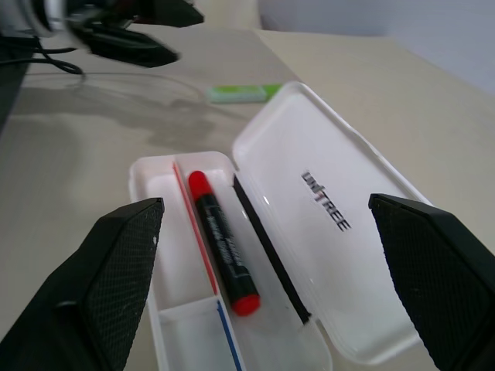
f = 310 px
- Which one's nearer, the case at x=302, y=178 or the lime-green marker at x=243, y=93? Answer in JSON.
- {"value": "case"}
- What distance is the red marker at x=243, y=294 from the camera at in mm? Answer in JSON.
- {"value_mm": 186}
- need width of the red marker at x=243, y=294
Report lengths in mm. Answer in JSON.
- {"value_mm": 17}
